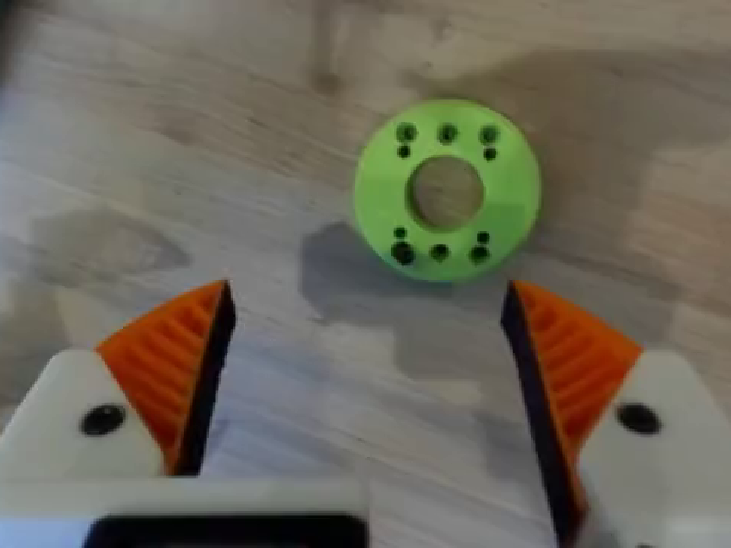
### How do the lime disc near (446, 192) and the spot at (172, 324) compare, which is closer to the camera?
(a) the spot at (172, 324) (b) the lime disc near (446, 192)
(a)

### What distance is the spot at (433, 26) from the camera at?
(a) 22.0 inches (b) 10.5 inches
(b)

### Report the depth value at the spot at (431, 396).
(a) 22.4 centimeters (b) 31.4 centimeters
(b)

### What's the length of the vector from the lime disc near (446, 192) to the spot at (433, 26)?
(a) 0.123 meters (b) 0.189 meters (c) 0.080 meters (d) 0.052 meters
(c)

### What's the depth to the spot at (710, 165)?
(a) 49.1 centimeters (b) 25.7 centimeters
(b)

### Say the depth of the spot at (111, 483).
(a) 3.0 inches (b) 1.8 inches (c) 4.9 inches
(c)

